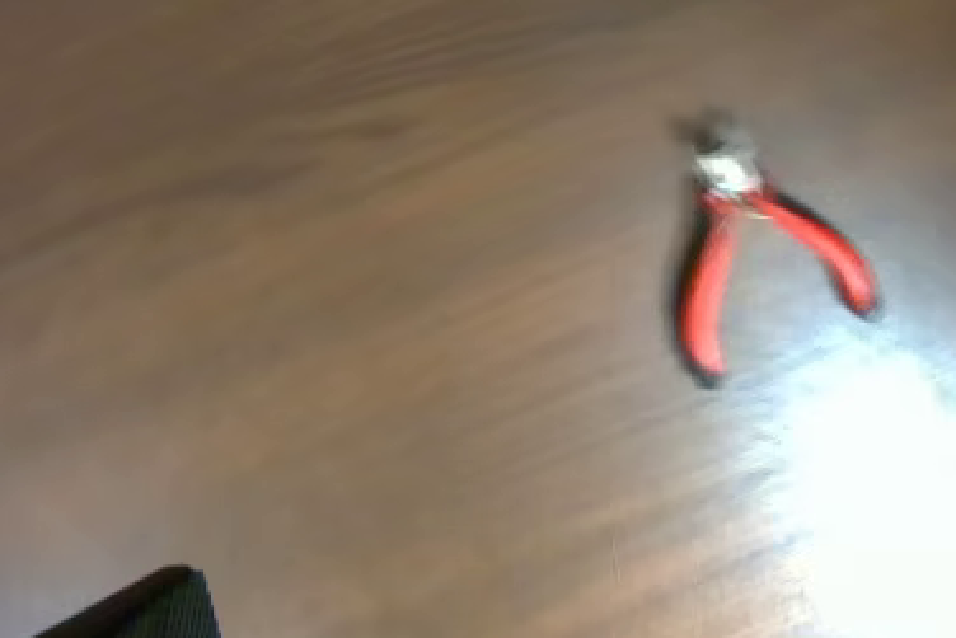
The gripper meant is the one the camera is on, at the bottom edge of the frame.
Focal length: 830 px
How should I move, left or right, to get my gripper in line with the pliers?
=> Right
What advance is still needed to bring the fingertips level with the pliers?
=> ~0.240 m
